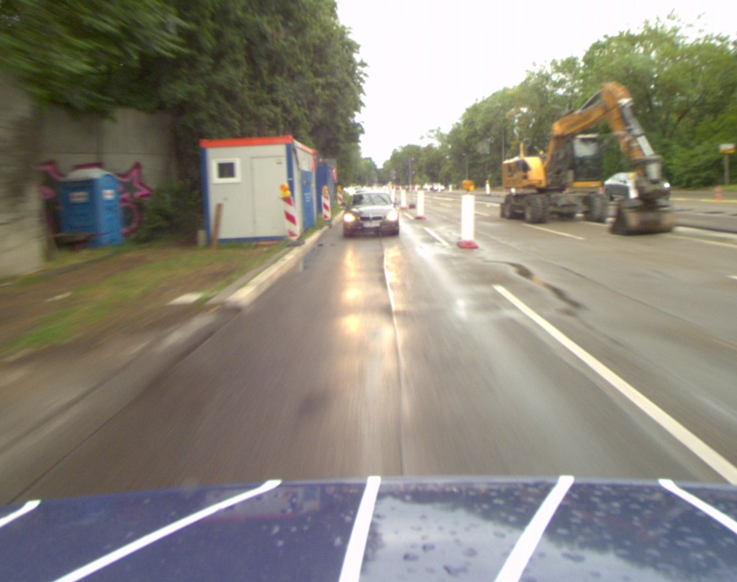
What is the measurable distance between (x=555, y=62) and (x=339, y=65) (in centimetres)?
3363

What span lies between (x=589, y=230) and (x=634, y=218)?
9.45 ft

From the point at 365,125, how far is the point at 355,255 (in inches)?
1893

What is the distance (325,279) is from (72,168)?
10744mm

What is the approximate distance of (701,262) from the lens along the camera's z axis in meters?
10.7

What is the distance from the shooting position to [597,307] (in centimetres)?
762

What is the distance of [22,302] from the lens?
8986mm

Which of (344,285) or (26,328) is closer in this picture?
(26,328)

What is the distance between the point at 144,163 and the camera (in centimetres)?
1805

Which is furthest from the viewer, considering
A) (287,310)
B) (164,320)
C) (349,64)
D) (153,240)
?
(349,64)

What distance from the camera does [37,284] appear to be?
1021 cm

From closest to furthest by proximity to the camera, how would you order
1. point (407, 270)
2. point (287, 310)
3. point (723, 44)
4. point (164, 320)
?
1. point (164, 320)
2. point (287, 310)
3. point (407, 270)
4. point (723, 44)

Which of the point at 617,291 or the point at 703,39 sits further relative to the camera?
the point at 703,39

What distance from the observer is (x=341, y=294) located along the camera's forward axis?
9033 mm

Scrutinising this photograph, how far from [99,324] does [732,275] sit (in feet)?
31.2

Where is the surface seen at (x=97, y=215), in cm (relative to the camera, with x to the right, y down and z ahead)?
(-727, -207, 1528)

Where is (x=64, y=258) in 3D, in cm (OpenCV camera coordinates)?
(-725, -83, 1374)

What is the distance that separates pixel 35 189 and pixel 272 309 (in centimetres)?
641

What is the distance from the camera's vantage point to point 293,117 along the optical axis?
78.9ft

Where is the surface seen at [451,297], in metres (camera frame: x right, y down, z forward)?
(1.27, 0.07, 8.78)

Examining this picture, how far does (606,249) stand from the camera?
12998mm

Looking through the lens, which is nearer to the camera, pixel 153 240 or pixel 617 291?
pixel 617 291

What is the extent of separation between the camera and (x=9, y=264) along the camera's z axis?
33.7 ft
